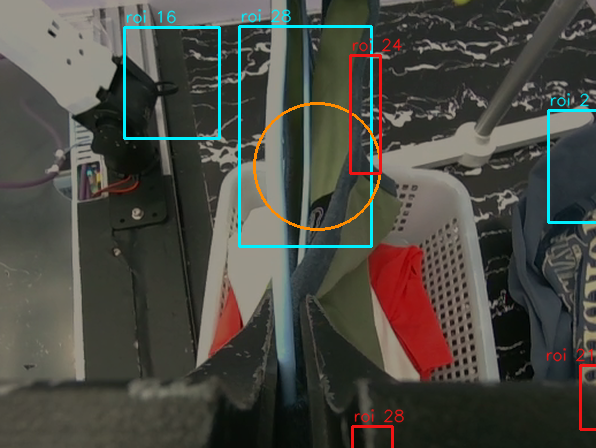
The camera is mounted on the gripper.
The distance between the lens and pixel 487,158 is 61.6 centimeters.
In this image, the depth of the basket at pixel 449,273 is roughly 47.7 centimeters.
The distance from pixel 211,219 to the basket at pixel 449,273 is 29.4 centimeters.
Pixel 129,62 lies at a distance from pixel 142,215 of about 17.8 centimeters.
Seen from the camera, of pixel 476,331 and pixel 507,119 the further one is pixel 507,119.
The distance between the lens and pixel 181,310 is 51.5 centimeters.
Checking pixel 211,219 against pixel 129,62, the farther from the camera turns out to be pixel 211,219.
